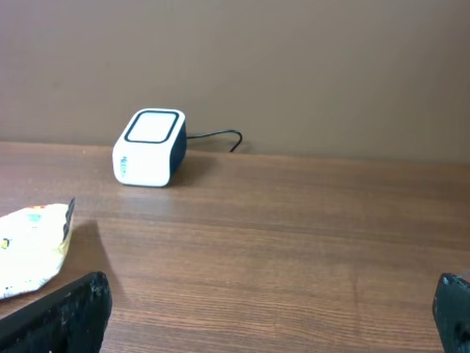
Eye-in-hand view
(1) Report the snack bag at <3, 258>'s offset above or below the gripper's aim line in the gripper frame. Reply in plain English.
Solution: In the gripper's frame, the vertical correction needed to align with the snack bag at <3, 258> is 137 mm down.
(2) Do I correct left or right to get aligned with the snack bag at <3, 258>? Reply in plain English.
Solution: From the hand's current position, the snack bag at <3, 258> is to the left.
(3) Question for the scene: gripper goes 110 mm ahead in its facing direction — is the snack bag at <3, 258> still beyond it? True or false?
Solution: true
